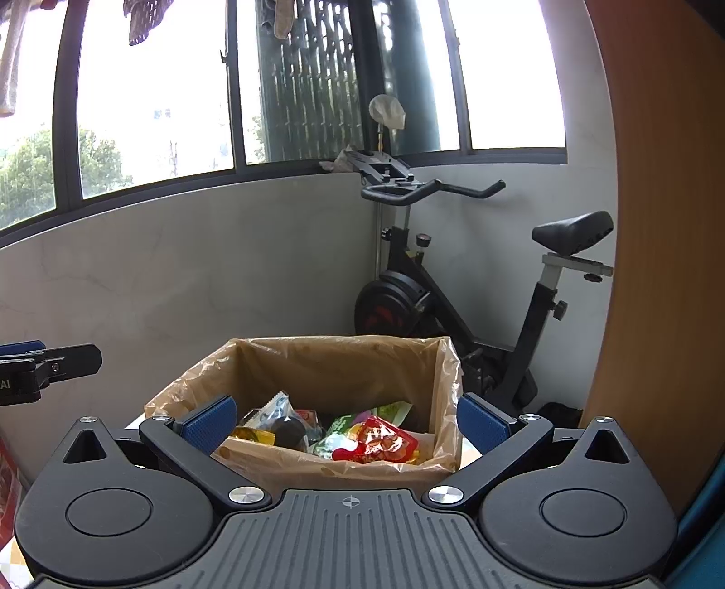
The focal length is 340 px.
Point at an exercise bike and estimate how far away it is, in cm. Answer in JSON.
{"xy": [403, 303], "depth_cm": 126.1}
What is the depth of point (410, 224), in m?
1.53
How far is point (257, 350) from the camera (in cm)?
46.5
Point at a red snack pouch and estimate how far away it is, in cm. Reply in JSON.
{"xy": [381, 440], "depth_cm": 30.6}
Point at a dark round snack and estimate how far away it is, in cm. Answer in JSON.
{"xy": [288, 430], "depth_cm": 35.4}
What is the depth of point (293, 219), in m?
1.36
